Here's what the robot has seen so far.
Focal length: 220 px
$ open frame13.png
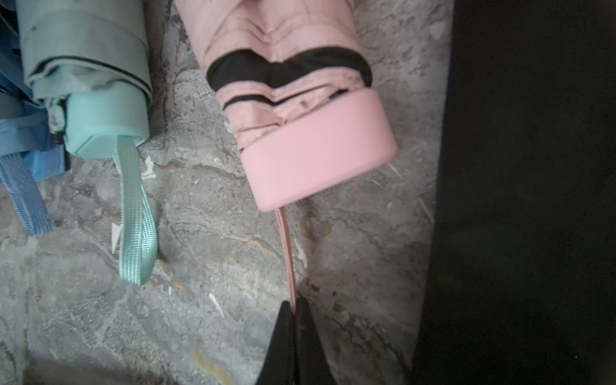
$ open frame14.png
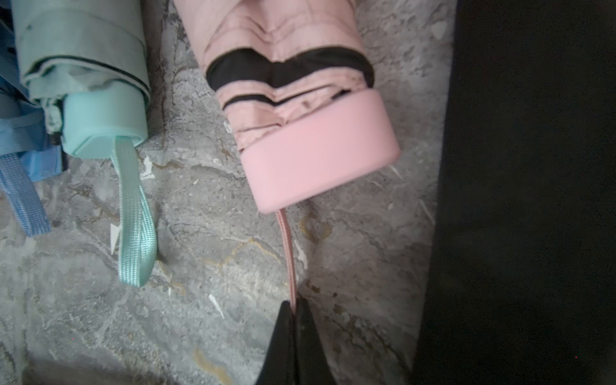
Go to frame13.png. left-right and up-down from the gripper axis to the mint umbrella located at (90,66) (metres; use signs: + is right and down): -0.092, -0.091
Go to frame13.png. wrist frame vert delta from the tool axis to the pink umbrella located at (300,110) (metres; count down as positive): -0.078
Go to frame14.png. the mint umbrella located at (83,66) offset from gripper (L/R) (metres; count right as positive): -0.094
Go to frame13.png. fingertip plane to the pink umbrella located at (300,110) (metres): 0.009
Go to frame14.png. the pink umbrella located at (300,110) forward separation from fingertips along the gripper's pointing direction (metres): 0.009
